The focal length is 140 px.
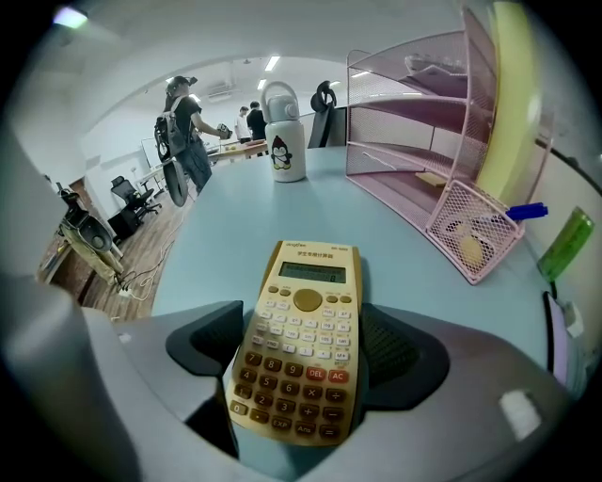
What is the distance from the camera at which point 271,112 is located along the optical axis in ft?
0.736

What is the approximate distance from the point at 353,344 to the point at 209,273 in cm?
15.3

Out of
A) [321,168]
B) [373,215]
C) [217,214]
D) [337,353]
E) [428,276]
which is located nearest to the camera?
[337,353]

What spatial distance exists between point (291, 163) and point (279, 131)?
0.230 ft

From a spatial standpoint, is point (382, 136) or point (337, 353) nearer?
point (337, 353)

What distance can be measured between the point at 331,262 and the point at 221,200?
279 mm

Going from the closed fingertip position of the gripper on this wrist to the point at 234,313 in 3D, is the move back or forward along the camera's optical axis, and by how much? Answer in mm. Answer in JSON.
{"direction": "back", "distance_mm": 35}

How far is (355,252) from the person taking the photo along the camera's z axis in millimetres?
125

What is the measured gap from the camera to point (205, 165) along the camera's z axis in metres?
1.105

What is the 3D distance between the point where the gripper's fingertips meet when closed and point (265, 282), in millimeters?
26

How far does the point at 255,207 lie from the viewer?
0.241 m

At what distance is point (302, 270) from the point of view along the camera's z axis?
0.114 metres

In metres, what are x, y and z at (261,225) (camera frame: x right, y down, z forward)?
(-0.057, -0.014, 0.199)

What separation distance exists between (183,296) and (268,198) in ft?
0.687

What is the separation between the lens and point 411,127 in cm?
42.5

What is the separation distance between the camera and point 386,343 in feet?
0.171

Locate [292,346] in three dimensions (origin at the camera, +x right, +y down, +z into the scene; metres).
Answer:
(-0.006, 0.066, 0.071)

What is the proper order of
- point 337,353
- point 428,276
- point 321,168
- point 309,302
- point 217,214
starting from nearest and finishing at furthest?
point 337,353 → point 309,302 → point 428,276 → point 217,214 → point 321,168

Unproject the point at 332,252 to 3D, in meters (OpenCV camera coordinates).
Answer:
(0.028, 0.016, 0.127)

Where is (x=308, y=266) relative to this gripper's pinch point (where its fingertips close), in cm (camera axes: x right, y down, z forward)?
(1.2, -2.6, 1.0)

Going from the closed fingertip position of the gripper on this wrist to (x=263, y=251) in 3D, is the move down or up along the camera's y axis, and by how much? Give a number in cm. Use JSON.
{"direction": "up", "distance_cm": 3.3}

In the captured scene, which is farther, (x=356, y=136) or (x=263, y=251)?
(x=356, y=136)

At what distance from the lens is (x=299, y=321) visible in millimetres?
83

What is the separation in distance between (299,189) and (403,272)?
23.2 centimetres

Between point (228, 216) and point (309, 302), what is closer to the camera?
point (309, 302)

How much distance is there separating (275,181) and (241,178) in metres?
0.130

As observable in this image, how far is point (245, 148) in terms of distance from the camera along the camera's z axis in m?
1.168
